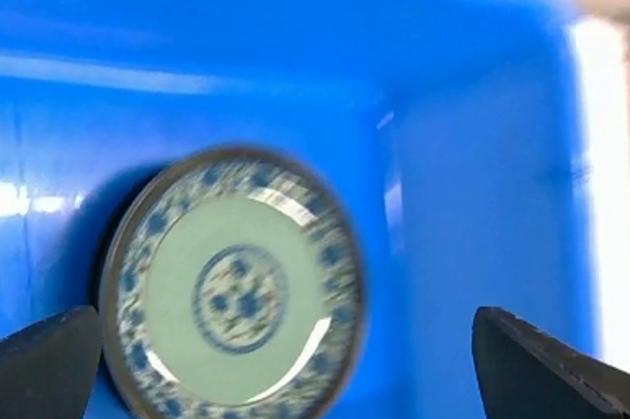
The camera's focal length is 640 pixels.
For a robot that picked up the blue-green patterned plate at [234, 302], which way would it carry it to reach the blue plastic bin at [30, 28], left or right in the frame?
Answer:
left
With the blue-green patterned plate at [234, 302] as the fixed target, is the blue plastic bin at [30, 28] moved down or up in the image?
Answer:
down
